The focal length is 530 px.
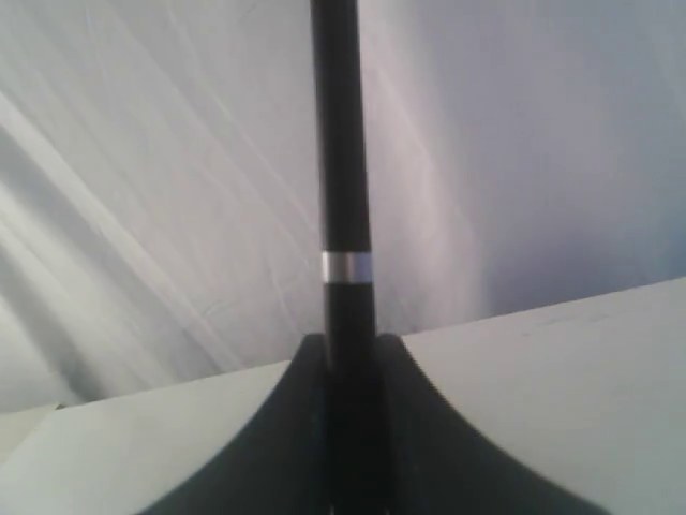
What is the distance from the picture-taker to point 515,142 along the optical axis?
59.9 centimetres

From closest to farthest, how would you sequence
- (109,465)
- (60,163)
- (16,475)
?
1. (109,465)
2. (60,163)
3. (16,475)

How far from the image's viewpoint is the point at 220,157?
756mm

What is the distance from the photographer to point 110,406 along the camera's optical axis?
986mm

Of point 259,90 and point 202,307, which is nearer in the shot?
point 259,90

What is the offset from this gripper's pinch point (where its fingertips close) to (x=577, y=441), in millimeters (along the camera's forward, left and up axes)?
(321, -193, -137)

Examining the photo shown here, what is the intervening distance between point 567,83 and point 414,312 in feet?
1.264

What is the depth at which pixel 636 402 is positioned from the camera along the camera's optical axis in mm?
444

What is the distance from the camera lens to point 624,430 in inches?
16.84

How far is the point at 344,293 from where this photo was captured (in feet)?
0.336

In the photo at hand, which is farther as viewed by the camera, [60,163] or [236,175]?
[60,163]

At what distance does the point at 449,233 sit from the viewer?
0.692 metres

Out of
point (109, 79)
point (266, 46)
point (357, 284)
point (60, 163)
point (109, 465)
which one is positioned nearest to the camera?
point (357, 284)

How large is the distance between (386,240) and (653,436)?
1.309 feet

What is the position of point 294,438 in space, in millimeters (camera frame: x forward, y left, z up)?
(80, 7, -31)

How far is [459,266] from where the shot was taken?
715 mm

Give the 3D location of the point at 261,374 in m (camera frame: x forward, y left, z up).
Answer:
(0.798, 0.122, -0.211)

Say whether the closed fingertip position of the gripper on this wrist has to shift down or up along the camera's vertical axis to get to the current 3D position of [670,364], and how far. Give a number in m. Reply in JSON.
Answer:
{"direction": "down", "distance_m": 0.077}

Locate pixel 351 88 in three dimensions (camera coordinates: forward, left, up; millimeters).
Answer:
(104, -2, 29)

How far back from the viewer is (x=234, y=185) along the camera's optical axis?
0.776 m

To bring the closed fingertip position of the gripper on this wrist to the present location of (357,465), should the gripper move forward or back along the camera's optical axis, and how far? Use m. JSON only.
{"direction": "back", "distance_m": 0.020}

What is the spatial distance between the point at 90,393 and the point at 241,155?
33.26 inches

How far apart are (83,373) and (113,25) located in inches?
33.40

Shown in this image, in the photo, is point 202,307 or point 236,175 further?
point 202,307

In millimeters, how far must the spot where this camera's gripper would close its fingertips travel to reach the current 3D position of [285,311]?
779

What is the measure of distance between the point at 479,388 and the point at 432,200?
0.792 feet

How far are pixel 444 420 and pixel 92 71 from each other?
803 millimetres
